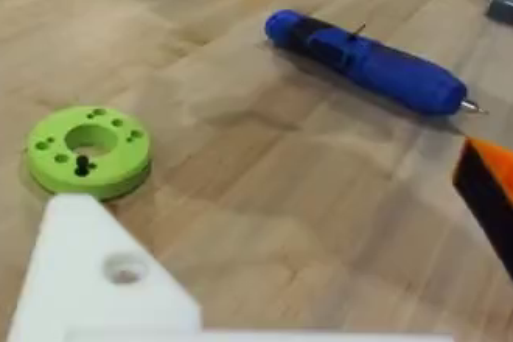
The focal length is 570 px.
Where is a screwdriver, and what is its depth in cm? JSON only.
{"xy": [381, 67], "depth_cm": 52.7}
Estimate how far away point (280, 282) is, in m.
0.36
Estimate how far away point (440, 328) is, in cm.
34.5
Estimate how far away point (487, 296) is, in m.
0.37
